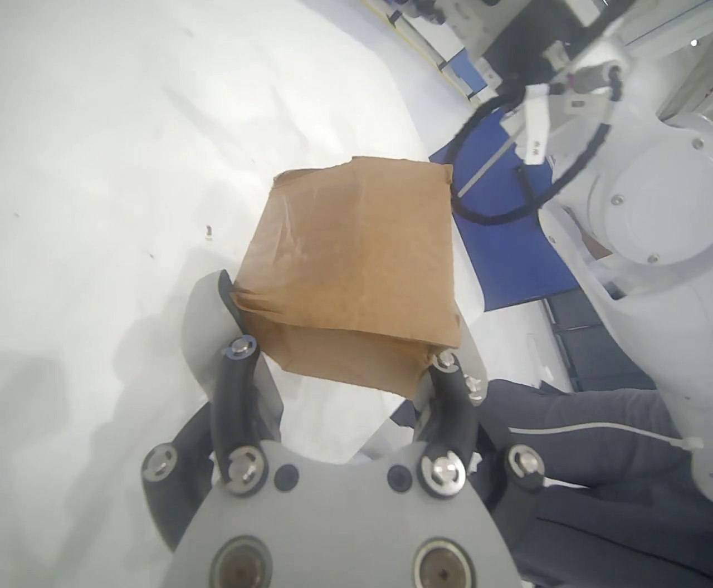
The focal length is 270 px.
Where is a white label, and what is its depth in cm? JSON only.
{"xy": [536, 94], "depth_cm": 11.6}
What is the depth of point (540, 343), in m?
3.363
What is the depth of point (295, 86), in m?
0.319
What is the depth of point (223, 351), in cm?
9.2
